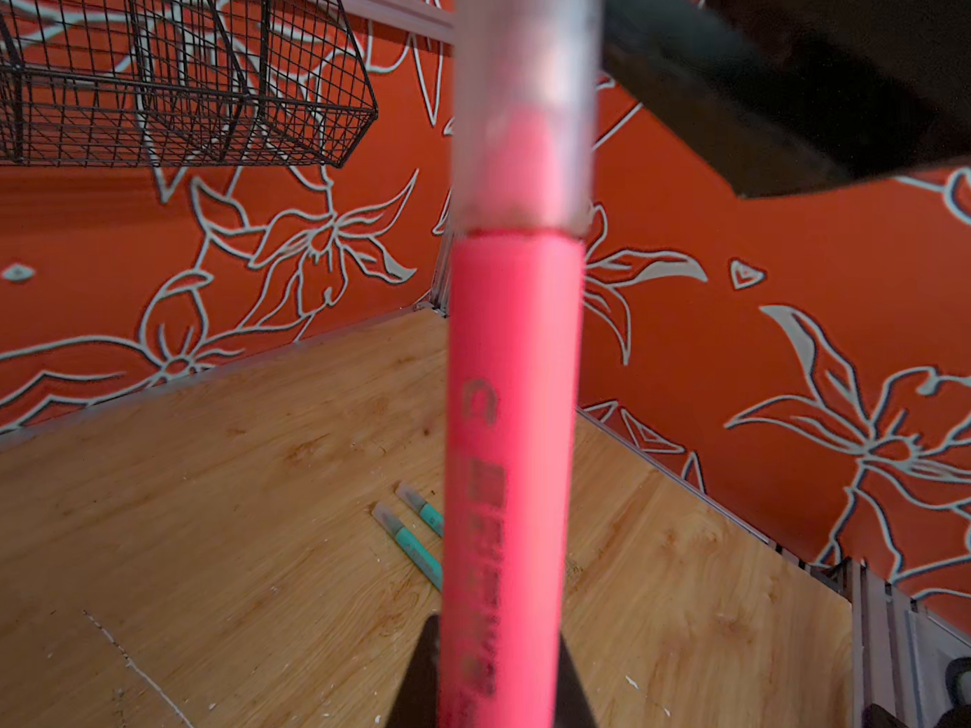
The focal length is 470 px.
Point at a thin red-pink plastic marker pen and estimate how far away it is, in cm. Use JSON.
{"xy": [493, 292], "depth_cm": 4.7}
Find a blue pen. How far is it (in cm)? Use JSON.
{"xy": [419, 555], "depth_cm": 44.2}
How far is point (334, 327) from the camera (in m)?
0.730
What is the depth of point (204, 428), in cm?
49.6
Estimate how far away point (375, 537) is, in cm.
45.3
